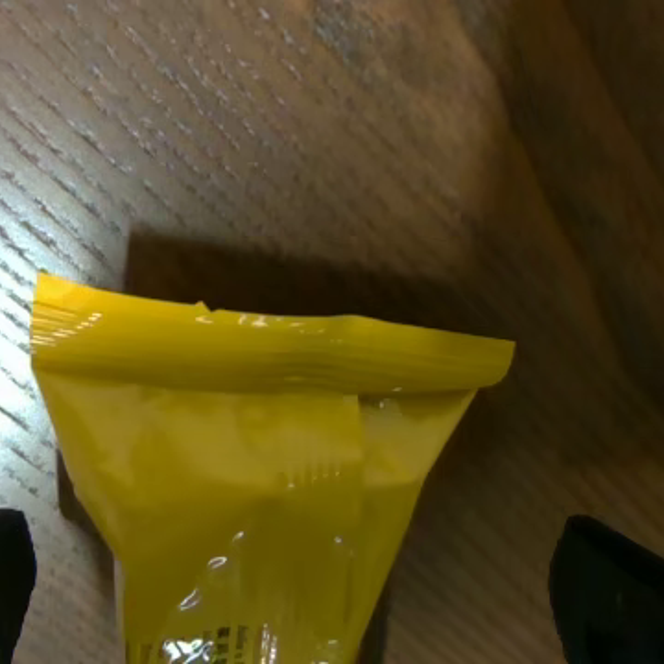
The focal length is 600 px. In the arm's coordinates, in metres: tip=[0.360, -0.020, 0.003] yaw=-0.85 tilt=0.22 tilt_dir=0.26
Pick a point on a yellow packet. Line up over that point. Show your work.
Yellow packet: pixel (253, 426)
Spot straight below the gripper: (282, 544)
Offset right in the image ≈ -0.005 m
Offset up in the image ≈ 0.026 m
Image right, in the arm's axes = (cos(yaw), sin(yaw)) = (cos(-0.85), sin(-0.85)) = (0.660, -0.751)
Image up, in the arm's axes = (-sin(yaw), cos(yaw)) = (0.751, 0.660)
Move = offset right × image right + offset up × image up = -0.005 × (0.660, -0.751) + 0.026 × (0.751, 0.660) = (0.016, 0.021) m
Goal = tip + move = (0.360, -0.020) + (0.016, 0.021) = (0.376, 0.001) m
Length of the move = √(0.016² + 0.021²) = 0.026 m
Already lined up (within 0.02 m)? 0.026 ≥ 0.02, so no
